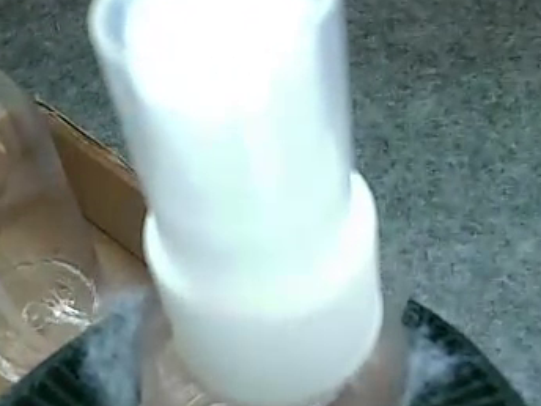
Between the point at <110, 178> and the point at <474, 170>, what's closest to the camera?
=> point at <110, 178>
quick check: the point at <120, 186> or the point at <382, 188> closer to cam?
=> point at <120, 186>
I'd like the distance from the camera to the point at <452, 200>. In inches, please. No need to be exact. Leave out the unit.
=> 9
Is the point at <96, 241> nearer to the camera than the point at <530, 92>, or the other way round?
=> point at <96, 241>
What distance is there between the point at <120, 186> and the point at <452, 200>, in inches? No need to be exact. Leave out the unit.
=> 4
